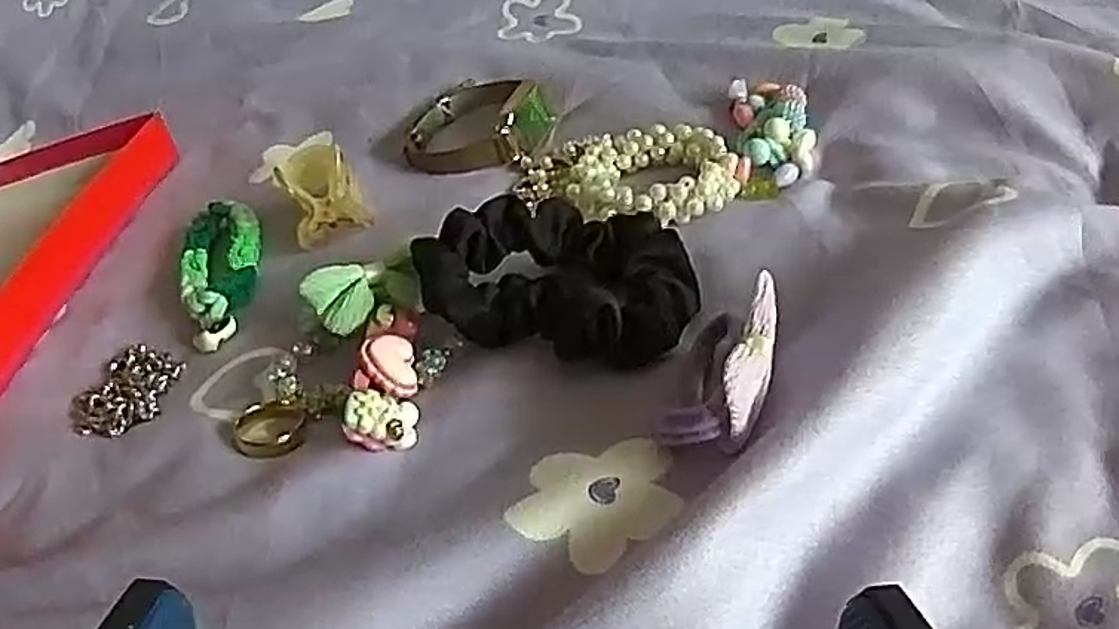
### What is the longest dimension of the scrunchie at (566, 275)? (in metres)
approx. 0.088 m

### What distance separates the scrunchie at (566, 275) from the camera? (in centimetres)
approx. 28.0 cm

